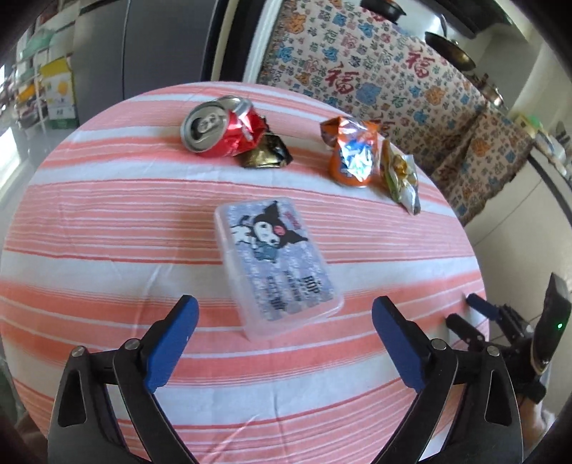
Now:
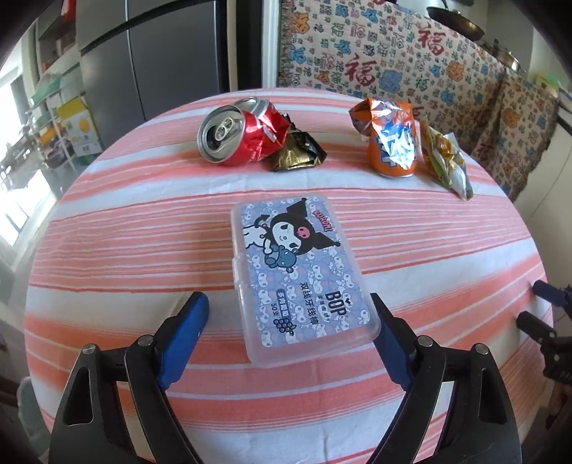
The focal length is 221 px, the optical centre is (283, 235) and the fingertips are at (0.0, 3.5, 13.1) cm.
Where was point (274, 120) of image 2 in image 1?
[253, 121]
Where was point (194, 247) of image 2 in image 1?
[174, 225]
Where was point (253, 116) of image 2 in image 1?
[235, 115]
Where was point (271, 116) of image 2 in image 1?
[250, 117]
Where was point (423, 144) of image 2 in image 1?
[382, 160]
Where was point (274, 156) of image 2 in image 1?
[246, 154]
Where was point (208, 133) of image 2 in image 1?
[192, 124]
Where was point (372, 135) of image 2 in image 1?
[336, 147]
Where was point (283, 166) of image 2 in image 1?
[253, 164]
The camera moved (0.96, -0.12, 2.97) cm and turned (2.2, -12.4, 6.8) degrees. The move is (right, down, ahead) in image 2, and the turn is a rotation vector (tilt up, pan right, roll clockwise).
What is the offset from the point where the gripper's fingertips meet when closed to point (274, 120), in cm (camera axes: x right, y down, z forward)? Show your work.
Same point in image 1: (253, 121)
Lens distortion: too large to triangulate
Depth by eye: about 18.5 cm
Right of the camera: about -0.9 cm
Down from the camera: about -10.7 cm
Offset = (right, down, depth) - fingertips = (-0.9, -10.7, 18.5) - (0.0, 3.5, 13.1) = (-0.9, -14.2, 5.4) cm
Is that point where the fingertips would close? no
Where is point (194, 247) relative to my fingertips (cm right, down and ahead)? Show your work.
Same point in image 1: (174, 225)
Lens distortion: too large to triangulate
Depth by eye: about 14.8 cm
Right of the camera: about -6.4 cm
Down from the camera: about 0.8 cm
Offset = (right, down, depth) - fingertips = (-6.4, 0.8, 14.8) - (0.0, 3.5, 13.1) = (-6.4, -2.7, 1.7) cm
Is that point where the fingertips would close? no
